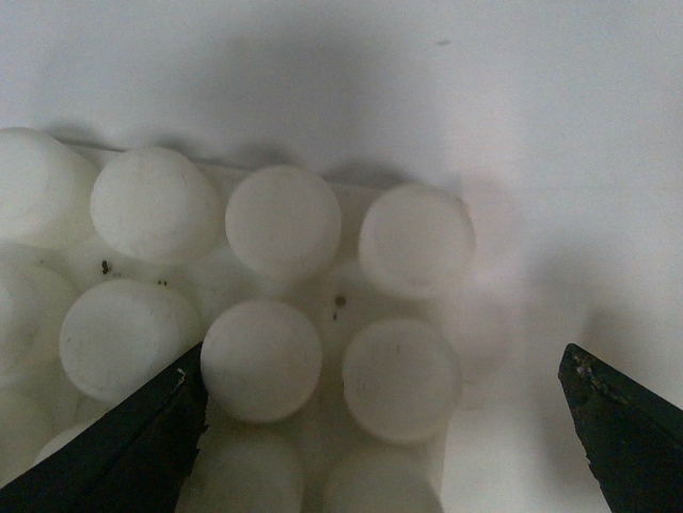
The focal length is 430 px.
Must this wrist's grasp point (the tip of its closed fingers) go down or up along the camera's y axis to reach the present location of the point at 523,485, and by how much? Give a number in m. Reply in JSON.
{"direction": "down", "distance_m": 0.037}

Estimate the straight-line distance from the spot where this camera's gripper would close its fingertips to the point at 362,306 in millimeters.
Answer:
12

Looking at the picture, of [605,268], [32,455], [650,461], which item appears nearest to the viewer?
[650,461]

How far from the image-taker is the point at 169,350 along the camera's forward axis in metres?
0.090

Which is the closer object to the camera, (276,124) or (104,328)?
(104,328)

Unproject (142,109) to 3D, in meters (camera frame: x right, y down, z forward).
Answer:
(-0.060, -0.046, 0.127)

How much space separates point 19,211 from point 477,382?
0.119 meters

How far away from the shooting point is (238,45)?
0.423 feet

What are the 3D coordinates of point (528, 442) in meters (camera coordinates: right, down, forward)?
(0.050, 0.048, 0.113)

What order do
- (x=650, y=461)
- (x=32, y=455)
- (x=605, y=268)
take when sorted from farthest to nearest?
(x=605, y=268), (x=32, y=455), (x=650, y=461)

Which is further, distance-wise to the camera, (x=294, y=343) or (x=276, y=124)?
(x=276, y=124)

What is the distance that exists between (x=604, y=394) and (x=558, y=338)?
0.109 feet

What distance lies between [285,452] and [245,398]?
1.7 cm

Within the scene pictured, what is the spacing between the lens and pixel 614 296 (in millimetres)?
117

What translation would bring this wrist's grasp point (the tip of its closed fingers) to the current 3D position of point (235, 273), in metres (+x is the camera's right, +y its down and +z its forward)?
(-0.034, -0.020, 0.004)

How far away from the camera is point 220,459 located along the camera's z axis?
88 mm

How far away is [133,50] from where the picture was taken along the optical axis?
129 millimetres

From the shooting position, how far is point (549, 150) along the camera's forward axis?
0.122 meters

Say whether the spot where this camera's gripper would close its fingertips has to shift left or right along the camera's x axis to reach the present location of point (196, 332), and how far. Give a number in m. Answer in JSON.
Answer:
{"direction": "left", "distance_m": 0.042}

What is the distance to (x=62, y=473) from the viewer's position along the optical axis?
62 mm

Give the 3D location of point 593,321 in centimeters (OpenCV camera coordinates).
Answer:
(6.9, 1.6, 11.6)

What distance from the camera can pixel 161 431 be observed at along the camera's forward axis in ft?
0.250

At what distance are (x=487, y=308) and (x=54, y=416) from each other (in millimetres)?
114

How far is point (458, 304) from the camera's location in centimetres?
11.6

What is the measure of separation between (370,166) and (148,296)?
0.069 meters

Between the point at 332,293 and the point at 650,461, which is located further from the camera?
the point at 332,293

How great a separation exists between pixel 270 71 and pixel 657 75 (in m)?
0.116
